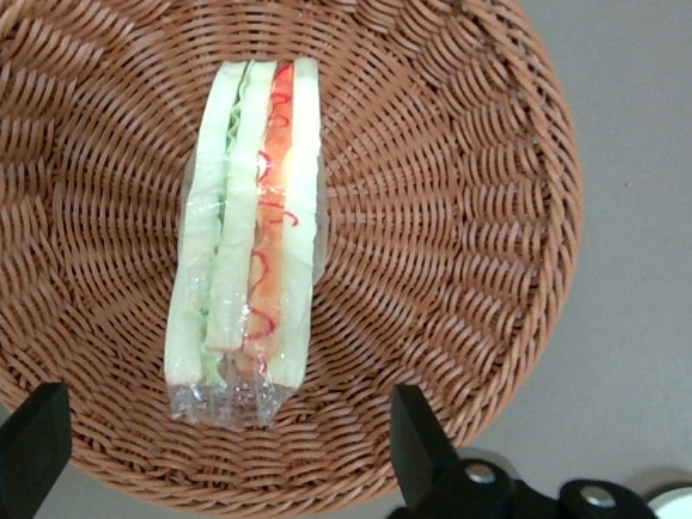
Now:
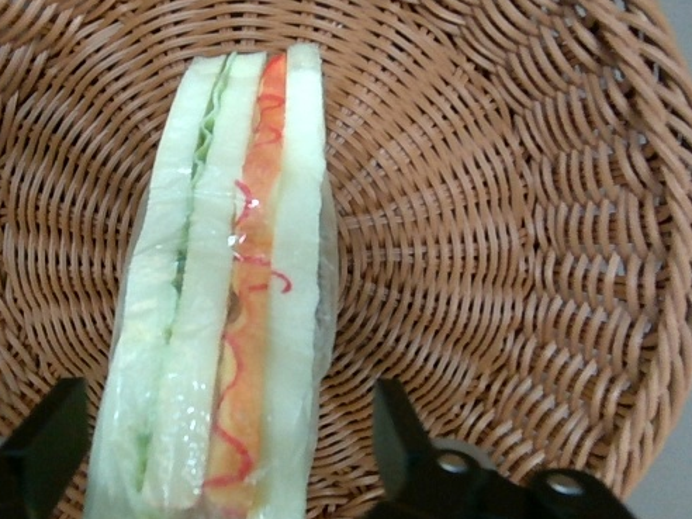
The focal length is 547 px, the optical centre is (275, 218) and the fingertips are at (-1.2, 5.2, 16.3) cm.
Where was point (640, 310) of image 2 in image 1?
[530, 261]
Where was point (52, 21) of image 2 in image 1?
[112, 26]
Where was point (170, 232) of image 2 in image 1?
[214, 183]
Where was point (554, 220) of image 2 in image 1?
[477, 198]
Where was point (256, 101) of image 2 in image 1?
[270, 97]
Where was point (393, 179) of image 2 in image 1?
[363, 161]
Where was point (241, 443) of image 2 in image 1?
[267, 315]
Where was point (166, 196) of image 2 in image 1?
[210, 159]
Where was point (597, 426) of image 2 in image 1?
[498, 344]
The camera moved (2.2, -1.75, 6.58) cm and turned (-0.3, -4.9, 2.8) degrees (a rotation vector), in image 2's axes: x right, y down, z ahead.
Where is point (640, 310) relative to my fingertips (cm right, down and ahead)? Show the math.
Same point in image 1: (530, 261)
Lens distortion: small
Without the rotation = (530, 261) rotated by (0.3, 4.9, -2.8) degrees = (591, 246)
Shift in y = 246 - 310 = -64 px
Pixels from centre = 246 - 218 = 28 px
Depth = (focal length * move down - pixels from centre * move ahead) / shift = (547 * (-1.75) - 28 * 6.58) / (-64) = (-957.25 - 184.24) / (-64) = -1141.49 / (-64) = 17.8 cm
Right of the camera = (x - centre x) * depth / focal length = (640 - 275) * 17.8 / 547 = 11.9 cm
Down from the camera = (y - centre y) * depth / focal length = (310 - 218) * 17.8 / 547 = 3.0 cm
Offset = (right, down, depth) - fingertips = (11.9, 3.0, 17.8) - (-1.2, 5.2, 16.3) = (13.1, -2.2, 1.5) cm
Between the fingers? no
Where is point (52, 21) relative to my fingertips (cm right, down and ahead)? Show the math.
Same point in image 1: (112, 26)
Lens distortion: small
Without the rotation = (112, 26) rotated by (0.3, 4.9, -2.8) degrees = (153, 34)
Shift in x = 153 - 52 = 101 px
Pixels from centre = 153 - 275 = -122 px
Depth = (focal length * move right - pixels from centre * move ahead) / shift = (547 * 2.2 - (-122) * 6.58) / 101 = (1203.4 - (-802.76)) / 101 = 2006.16 / 101 = 19.9 cm
Right of the camera = (x - centre x) * depth / focal length = (52 - 275) * 19.9 / 547 = -8.1 cm
Down from the camera = (y - centre y) * depth / focal length = (21 - 218) * 19.9 / 547 = -7.2 cm
Offset = (right, down, depth) - fingertips = (-8.1, -7.2, 19.9) - (-1.2, 5.2, 16.3) = (-6.9, -12.4, 3.6) cm
Between the fingers? no
